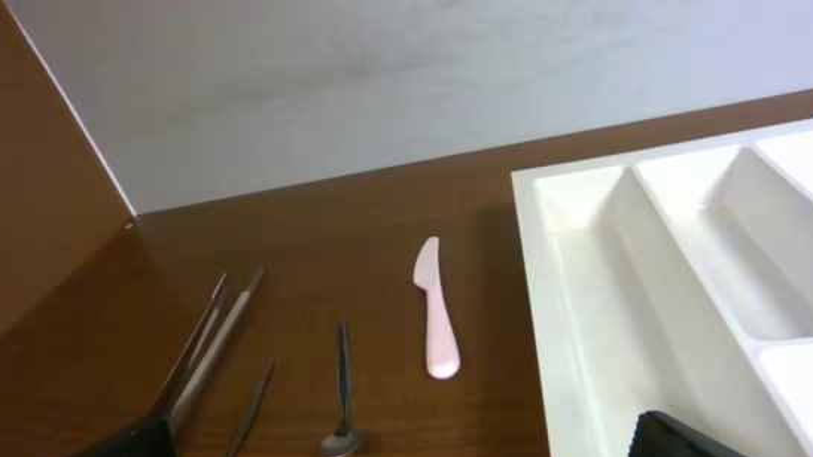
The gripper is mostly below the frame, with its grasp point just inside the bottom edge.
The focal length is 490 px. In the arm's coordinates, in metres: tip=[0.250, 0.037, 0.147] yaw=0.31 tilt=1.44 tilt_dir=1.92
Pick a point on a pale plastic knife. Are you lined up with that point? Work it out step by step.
Pale plastic knife: pixel (442, 359)
Spot straight below the gripper: below the picture
Error right in the picture: about -0.011 m
Error up in the picture: about 0.168 m
Picture right, in the arm's axes = (cos(yaw), sin(yaw)) = (cos(0.31), sin(0.31)) = (0.952, 0.305)
Picture up, in the arm's axes = (-sin(yaw), cos(yaw)) = (-0.305, 0.952)
Move = error right * picture right + error up * picture up = -0.011 * (0.952, 0.305) + 0.168 * (-0.305, 0.952) = (-0.062, 0.157) m
New position = tip + move = (0.250, 0.037) + (-0.062, 0.157) = (0.188, 0.194) m
Length of the move = sqrt((-0.062)^2 + 0.157^2) = 0.169 m
Lined up (within 0.02 m)? 0.169 >= 0.02, so no
